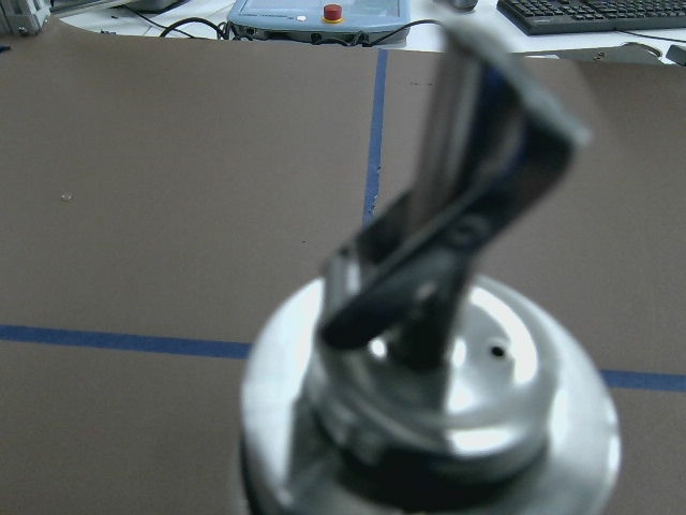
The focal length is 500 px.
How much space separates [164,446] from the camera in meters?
0.229

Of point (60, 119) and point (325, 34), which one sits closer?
point (60, 119)

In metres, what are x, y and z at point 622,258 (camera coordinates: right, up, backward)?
(0.183, -0.001, -0.327)

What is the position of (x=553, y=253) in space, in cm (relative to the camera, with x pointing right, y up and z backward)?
(13.8, 0.1, -32.7)

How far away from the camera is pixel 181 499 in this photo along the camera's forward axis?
213 mm

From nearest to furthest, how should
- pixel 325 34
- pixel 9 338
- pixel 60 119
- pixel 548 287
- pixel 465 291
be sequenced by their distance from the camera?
pixel 465 291, pixel 9 338, pixel 548 287, pixel 60 119, pixel 325 34

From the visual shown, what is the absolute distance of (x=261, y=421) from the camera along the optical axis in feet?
0.666

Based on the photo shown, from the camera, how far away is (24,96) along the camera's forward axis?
45.5 cm

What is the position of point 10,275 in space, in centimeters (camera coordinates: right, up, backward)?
(-20.3, -1.2, -30.1)

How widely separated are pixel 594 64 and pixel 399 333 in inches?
19.38

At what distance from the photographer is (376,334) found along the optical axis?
0.518 feet

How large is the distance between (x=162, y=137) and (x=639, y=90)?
46.0 cm

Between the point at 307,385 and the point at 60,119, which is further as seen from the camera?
the point at 60,119

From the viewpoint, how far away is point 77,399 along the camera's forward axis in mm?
245

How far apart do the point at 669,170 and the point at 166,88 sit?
0.447 meters

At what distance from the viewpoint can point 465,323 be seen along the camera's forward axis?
0.209 m

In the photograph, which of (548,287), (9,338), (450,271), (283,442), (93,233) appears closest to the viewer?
(450,271)

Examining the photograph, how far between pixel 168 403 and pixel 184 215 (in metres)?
0.145

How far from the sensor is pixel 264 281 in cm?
30.4

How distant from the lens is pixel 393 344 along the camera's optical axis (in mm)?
185

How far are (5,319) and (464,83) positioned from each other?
0.917 feet

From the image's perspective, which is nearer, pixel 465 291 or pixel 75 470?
pixel 465 291
